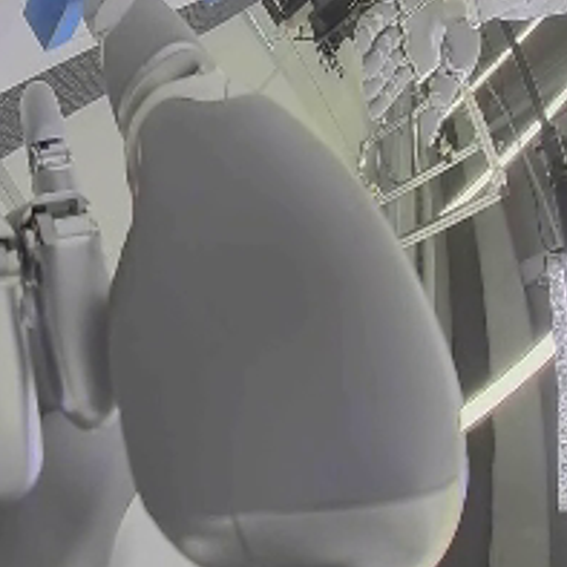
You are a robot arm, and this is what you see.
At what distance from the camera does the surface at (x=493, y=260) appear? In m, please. 3.066 m
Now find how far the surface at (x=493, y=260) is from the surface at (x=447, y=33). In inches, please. 122.6 in
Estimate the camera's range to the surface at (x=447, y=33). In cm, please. 35.5 cm
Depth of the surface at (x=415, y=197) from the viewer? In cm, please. 346.9 cm
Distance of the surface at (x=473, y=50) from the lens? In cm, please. 35.5 cm
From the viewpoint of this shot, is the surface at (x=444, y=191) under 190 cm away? No
